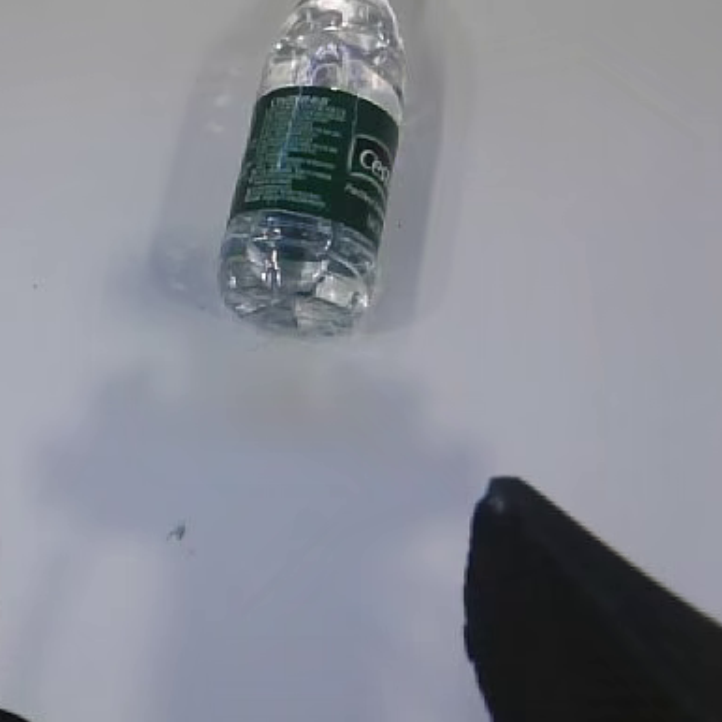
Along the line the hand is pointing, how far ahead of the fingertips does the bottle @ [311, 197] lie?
8.8in.
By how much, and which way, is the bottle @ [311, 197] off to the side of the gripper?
Right by 1.5in.
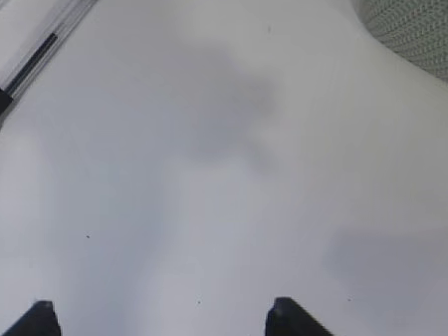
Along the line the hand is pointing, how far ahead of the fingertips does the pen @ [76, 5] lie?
8.2in.
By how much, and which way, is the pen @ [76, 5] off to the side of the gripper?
Left by 1.7in.
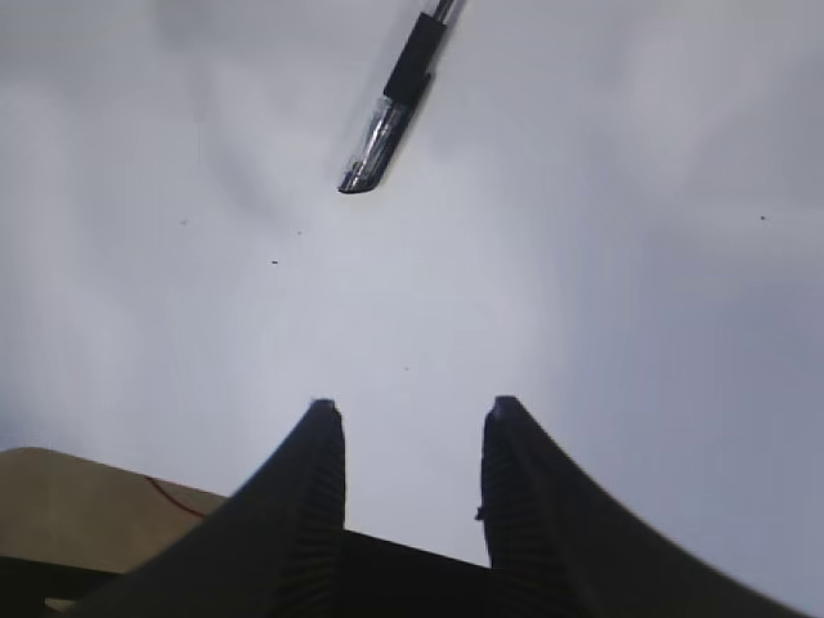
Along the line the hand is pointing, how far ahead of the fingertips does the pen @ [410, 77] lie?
5.1in.
